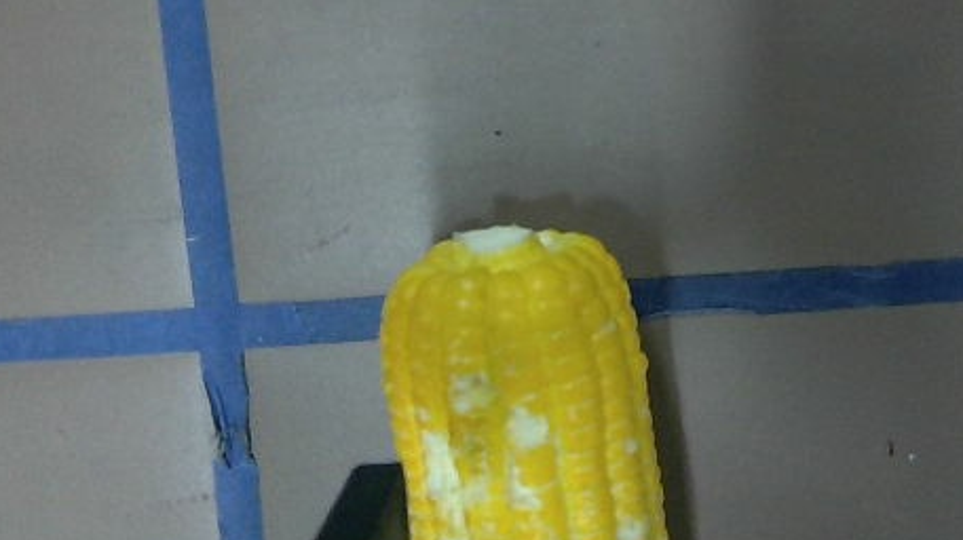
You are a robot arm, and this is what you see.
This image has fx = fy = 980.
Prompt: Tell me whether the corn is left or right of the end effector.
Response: Left

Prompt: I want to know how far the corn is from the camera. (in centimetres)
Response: 17.3 centimetres

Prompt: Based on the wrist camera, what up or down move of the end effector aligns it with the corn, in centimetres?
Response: 1.6 centimetres up

